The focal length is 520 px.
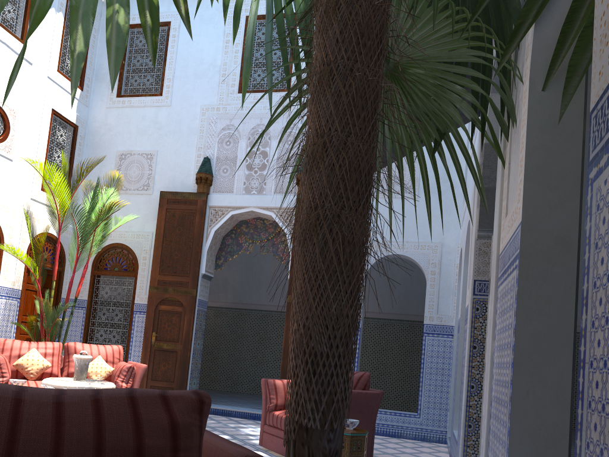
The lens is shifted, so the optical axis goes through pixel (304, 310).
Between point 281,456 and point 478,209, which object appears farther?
point 281,456

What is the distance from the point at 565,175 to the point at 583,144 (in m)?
0.65

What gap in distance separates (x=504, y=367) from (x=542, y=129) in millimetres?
709

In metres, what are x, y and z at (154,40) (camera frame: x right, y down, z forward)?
(-0.49, -0.88, 1.70)

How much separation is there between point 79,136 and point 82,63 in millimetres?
5427

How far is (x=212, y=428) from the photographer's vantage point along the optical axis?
4.89 m

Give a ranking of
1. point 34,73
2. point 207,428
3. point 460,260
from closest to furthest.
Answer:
point 207,428 < point 460,260 < point 34,73

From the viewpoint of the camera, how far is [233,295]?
8.37 metres

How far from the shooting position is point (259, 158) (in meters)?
6.02

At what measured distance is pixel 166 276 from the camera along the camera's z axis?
237 inches

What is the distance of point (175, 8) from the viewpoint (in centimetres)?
650

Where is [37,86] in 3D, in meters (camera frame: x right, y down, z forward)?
(-2.95, -2.48, 5.76)

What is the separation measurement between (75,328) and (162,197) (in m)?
1.91

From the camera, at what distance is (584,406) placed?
2.53 ft

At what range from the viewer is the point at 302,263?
3.28 ft

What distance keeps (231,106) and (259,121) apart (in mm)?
414

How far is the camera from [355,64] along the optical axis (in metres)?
1.00

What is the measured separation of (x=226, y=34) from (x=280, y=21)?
470 centimetres

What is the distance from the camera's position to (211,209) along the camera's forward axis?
610 cm

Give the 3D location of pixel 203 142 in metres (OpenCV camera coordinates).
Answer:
(-1.21, -2.00, 6.21)

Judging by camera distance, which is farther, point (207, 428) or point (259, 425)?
point (259, 425)

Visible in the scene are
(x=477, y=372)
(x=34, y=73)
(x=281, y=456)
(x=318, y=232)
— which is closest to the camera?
(x=318, y=232)

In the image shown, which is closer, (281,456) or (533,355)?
(533,355)
